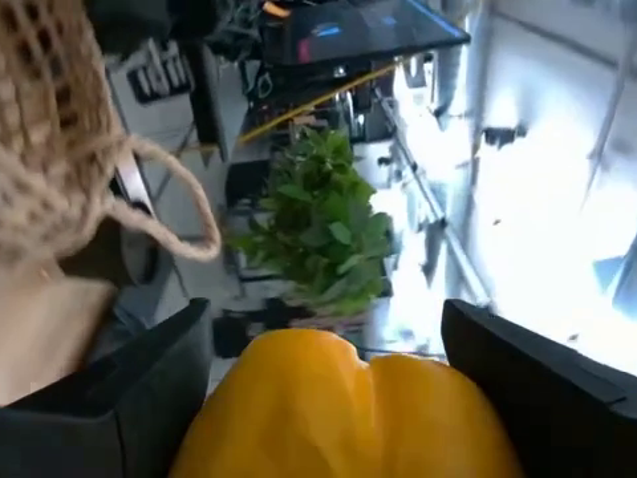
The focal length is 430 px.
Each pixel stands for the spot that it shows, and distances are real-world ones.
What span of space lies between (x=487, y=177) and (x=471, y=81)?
1010 mm

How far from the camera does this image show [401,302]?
17.068 feet

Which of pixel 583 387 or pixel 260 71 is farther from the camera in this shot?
pixel 260 71

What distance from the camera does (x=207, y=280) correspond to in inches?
160.06

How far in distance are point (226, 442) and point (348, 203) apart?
44.6cm

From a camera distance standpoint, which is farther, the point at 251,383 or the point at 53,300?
the point at 53,300

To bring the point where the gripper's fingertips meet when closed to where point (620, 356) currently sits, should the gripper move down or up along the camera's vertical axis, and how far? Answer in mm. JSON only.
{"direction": "down", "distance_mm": 723}

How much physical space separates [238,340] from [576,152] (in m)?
3.276

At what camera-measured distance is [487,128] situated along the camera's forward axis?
172.76 inches

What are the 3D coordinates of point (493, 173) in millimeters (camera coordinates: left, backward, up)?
(-1761, -4439, 666)

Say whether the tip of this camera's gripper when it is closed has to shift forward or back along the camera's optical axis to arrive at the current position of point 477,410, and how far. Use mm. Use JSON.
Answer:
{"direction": "back", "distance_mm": 34}

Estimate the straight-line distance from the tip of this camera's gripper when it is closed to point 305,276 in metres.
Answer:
0.396

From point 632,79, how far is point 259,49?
2737mm

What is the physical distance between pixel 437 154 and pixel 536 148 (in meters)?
1.275

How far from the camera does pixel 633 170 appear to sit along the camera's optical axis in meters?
2.963

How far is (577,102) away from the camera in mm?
3339

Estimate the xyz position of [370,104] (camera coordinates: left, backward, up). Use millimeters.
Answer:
(-611, -5106, 1592)

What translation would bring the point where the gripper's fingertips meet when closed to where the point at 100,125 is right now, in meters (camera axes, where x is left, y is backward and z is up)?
(0.167, -0.200, 0.104)

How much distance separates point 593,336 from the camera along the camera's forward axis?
118.16 inches

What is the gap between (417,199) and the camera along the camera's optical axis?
5.135 metres

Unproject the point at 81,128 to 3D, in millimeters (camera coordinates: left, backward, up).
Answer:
(180, -314, 84)

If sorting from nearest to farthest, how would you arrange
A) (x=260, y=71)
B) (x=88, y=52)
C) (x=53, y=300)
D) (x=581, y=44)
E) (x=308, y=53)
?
(x=88, y=52) → (x=53, y=300) → (x=308, y=53) → (x=260, y=71) → (x=581, y=44)

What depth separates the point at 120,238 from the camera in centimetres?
51.0

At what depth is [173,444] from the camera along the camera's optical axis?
7.7 cm

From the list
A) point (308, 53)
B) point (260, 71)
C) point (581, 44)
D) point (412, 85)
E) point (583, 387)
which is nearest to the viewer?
point (583, 387)

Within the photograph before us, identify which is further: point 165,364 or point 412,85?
point 412,85
